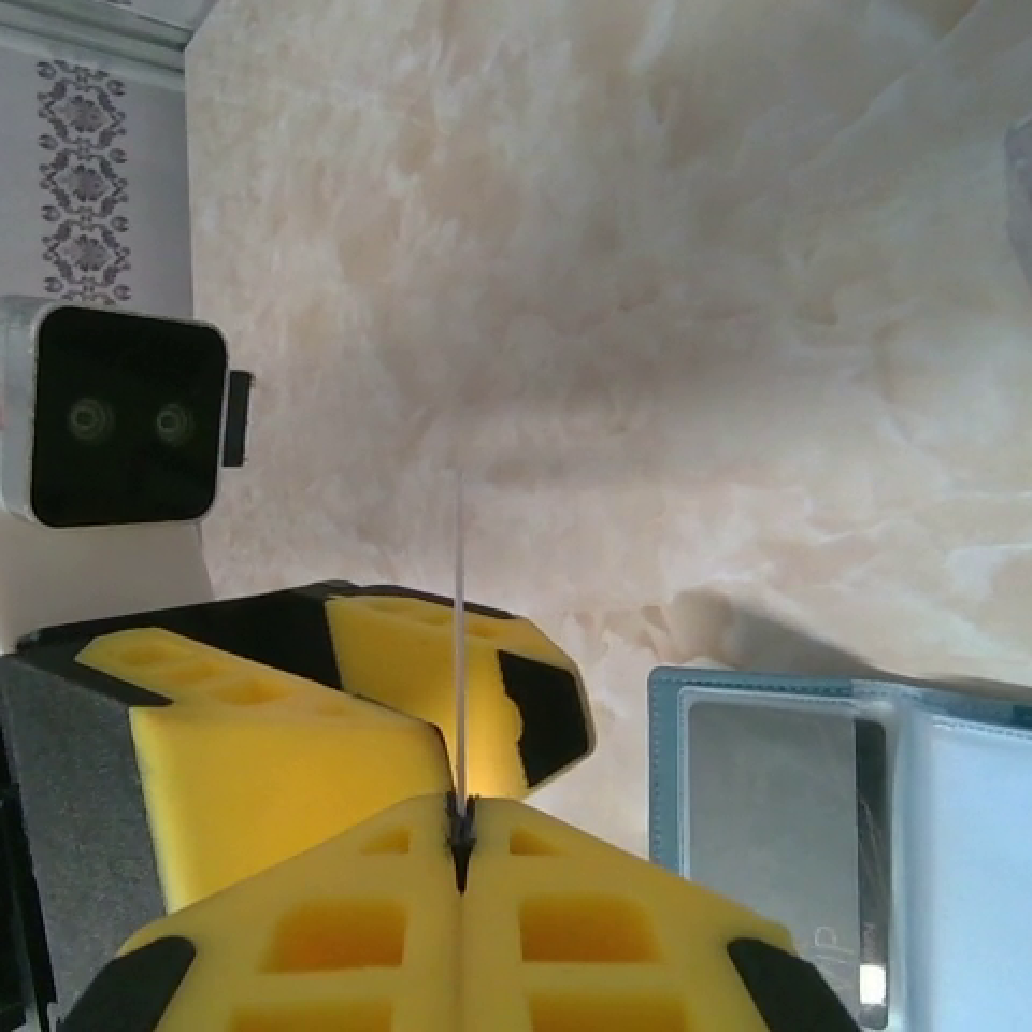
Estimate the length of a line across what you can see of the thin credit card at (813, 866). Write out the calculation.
Physical size ≈ 5.6 cm
Opposite edges: (689, 866), (889, 866)
Apparent size = 889 − 689 = 200 px
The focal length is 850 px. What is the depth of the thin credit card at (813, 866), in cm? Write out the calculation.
Distance from the camera = focal length × physical size ÷ apparent size = 850 × 5.6 ÷ 200 = 23.8 cm
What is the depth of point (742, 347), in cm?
26.8
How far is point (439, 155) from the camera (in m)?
0.400
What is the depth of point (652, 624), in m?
0.304
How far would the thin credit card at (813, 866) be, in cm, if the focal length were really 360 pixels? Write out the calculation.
Distance from the camera = focal length × physical size ÷ apparent size = 360 × 5.6 ÷ 200 = 10.1 cm
